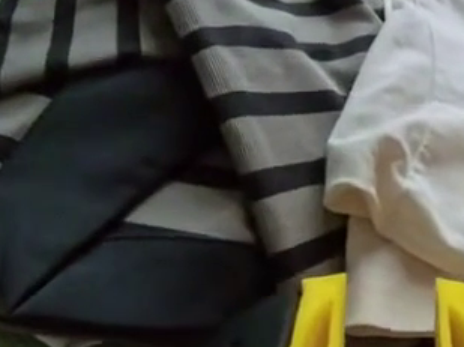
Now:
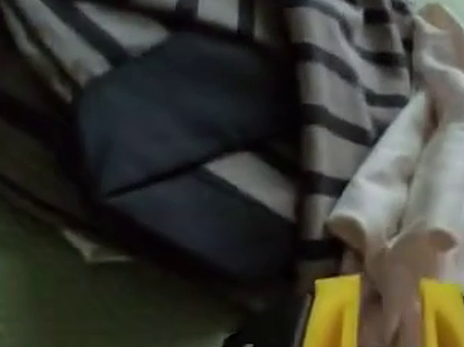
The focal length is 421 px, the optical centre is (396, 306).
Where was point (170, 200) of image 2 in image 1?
[90, 277]
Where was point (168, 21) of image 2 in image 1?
[44, 87]
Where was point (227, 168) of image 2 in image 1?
[151, 212]
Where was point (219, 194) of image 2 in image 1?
[148, 246]
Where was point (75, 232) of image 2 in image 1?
[43, 333]
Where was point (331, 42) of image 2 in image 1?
[229, 15]
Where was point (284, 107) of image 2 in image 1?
[197, 113]
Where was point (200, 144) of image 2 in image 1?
[109, 201]
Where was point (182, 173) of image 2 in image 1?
[98, 241]
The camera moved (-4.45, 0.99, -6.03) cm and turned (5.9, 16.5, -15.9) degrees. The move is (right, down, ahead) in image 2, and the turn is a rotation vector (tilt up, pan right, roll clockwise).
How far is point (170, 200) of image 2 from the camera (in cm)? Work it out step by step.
Same point in image 1: (90, 277)
Lens distortion: too large to triangulate
Estimated depth ≈ 15.6 cm
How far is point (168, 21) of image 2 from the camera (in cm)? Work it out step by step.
Same point in image 1: (44, 87)
Lens distortion: too large to triangulate
Estimated depth ≈ 15.6 cm
